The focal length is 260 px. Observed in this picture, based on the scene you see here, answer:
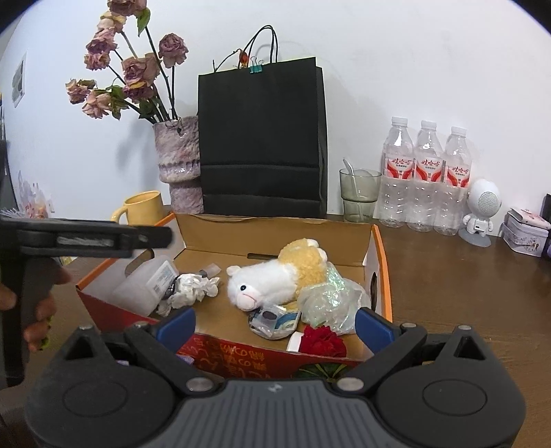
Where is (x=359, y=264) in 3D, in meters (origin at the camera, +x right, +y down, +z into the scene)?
(0.124, 0.025, 0.371)

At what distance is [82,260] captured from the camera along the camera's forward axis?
0.440 meters

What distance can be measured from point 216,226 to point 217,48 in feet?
1.507

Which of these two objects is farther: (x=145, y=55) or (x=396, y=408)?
(x=145, y=55)

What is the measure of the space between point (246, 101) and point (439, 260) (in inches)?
17.87

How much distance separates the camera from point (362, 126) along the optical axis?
18.68 inches

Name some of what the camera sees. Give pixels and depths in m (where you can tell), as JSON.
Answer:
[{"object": "red rose", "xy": [322, 341], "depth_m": 0.207}, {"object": "crumpled tissue", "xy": [193, 286], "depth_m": 0.306}, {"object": "glass", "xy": [358, 193]}, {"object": "shiny bag", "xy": [331, 296], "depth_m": 0.238}, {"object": "purple pouch", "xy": [188, 359]}]

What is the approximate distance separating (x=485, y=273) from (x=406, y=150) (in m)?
0.272

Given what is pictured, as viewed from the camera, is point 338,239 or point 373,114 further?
point 373,114

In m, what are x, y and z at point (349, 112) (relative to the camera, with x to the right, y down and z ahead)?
(0.154, -0.286, 0.469)

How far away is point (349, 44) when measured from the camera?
15.41 inches

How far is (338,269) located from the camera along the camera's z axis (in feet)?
1.220

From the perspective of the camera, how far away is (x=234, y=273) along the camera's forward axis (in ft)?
0.978

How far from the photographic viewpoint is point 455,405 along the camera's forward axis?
0.130 feet

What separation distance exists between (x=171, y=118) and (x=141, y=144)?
244mm

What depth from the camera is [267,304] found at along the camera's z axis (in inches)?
10.76

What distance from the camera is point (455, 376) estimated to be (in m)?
0.050

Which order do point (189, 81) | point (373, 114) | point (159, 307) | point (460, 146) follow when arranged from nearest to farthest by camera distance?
point (159, 307)
point (460, 146)
point (373, 114)
point (189, 81)
